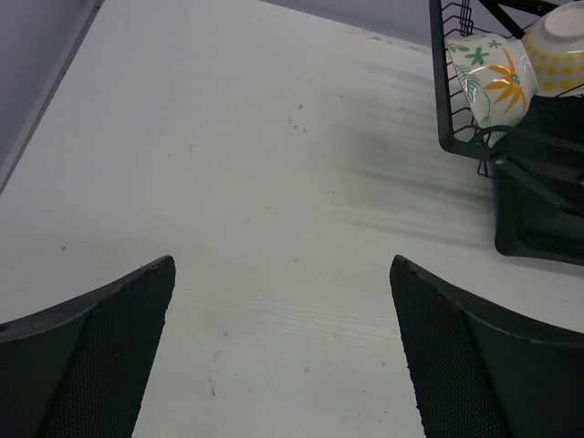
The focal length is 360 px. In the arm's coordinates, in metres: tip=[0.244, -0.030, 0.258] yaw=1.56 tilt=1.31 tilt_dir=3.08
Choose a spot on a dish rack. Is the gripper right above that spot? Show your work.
Dish rack: at (534, 161)
Where the gripper would land: (241, 350)
Error right in the picture ~ 0.243 m
Error up in the picture ~ 0.147 m
Picture right, in the arm's axes = (cos(yaw), sin(yaw)) = (cos(1.56), sin(1.56)) = (0.011, 1.000)
Picture up, in the arm's axes = (-sin(yaw), cos(yaw)) = (-1.000, 0.011)
Move = error right * picture right + error up * picture up = 0.243 * (0.011, 1.000) + 0.147 * (-1.000, 0.011) = (-0.144, 0.245) m
New position = tip + move = (0.244, -0.030) + (-0.144, 0.245) = (0.100, 0.215) m
Length of the move = sqrt((-0.144)**2 + 0.245**2) = 0.284 m
Lined up (within 0.02 m)? 0.284 >= 0.02, so no
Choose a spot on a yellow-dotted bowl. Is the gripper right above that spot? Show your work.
Yellow-dotted bowl: at (552, 41)
Where the gripper would land: (241, 350)
Error right in the picture ~ 0.312 m
Error up in the picture ~ 0.311 m
Picture right, in the arm's axes = (cos(yaw), sin(yaw)) = (cos(1.56), sin(1.56)) = (0.011, 1.000)
Picture up, in the arm's axes = (-sin(yaw), cos(yaw)) = (-1.000, 0.011)
Move = error right * picture right + error up * picture up = 0.312 * (0.011, 1.000) + 0.311 * (-1.000, 0.011) = (-0.308, 0.315) m
New position = tip + move = (0.244, -0.030) + (-0.308, 0.315) = (-0.064, 0.285) m
Length of the move = sqrt((-0.308)**2 + 0.315**2) = 0.441 m
Lined up (within 0.02 m)? 0.441 >= 0.02, so no
